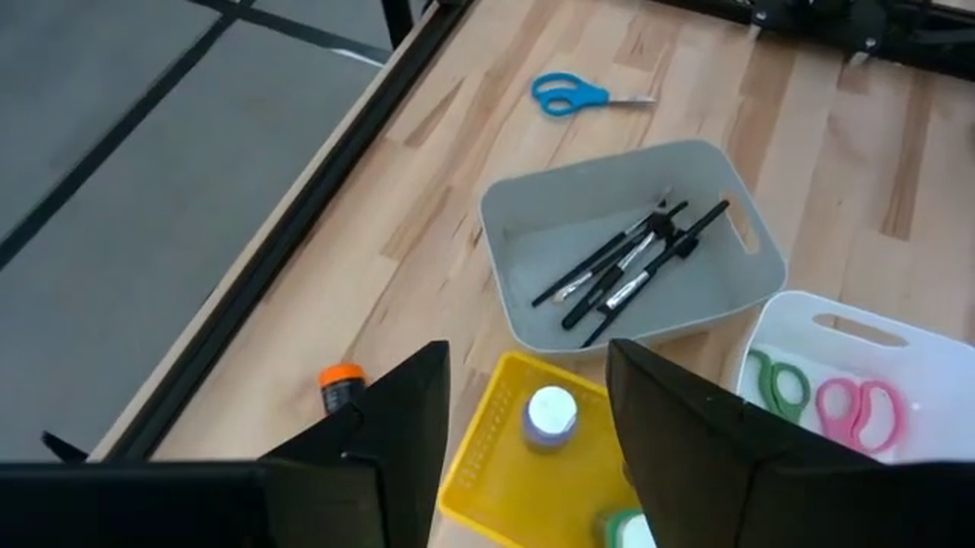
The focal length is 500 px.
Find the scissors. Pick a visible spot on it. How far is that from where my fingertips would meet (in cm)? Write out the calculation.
Where the fingertips would meet: pixel (536, 365), depth ~ 11.0 cm
Scissors: pixel (844, 425), depth ~ 35.4 cm
Ahead = object depth - fingertip depth = 35.4 - 11.0 = 24.4 cm
Right of the fingertips ~ 24.7 cm
Down from the fingertips ~ 8.7 cm
Distance = sqrt(ahead**2 + right**2 + down**2) = sqrt(24.4**2 + 24.7**2 + 8.7**2) = 35.8 cm
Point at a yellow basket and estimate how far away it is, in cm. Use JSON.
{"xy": [529, 497], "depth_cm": 35.4}
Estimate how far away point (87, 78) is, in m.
1.806
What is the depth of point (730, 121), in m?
0.489
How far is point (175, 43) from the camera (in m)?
1.858
